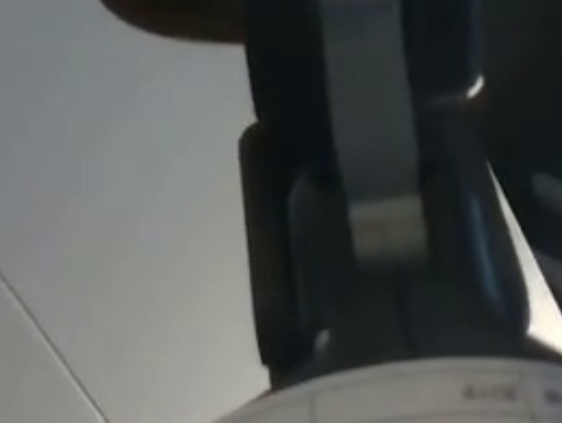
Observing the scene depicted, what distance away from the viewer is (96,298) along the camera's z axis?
1189 millimetres

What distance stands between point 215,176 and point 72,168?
14.8 cm

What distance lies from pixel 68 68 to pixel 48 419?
12.79 inches

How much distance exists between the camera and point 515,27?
8.287 ft

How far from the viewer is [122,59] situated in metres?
1.152

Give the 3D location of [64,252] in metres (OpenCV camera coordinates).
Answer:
(-0.192, 0.037, 1.161)

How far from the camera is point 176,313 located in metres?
1.239

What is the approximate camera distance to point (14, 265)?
113.8 centimetres

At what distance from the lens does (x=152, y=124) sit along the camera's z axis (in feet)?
3.879

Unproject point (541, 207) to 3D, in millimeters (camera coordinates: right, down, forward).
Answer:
(509, -10, 2677)

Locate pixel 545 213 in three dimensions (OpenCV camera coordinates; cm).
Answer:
(51.6, 0.3, 267.3)

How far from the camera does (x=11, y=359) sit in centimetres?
116.3

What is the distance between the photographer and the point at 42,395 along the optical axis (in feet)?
3.896

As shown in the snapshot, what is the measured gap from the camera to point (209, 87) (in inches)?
47.56
